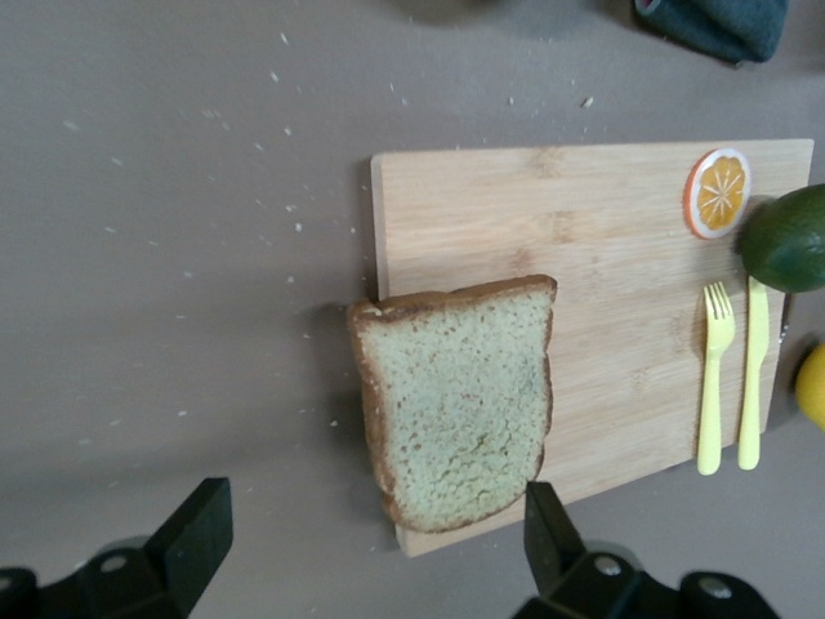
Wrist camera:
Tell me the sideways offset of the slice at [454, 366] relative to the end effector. 3.2 cm to the right
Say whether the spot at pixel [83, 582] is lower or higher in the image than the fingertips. lower
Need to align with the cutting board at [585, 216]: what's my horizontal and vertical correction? 11.2 cm to the right, then 10.0 cm up
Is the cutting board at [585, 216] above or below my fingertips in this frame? above
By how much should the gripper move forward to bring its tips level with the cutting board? 14.0 cm
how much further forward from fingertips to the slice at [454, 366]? 10.1 cm
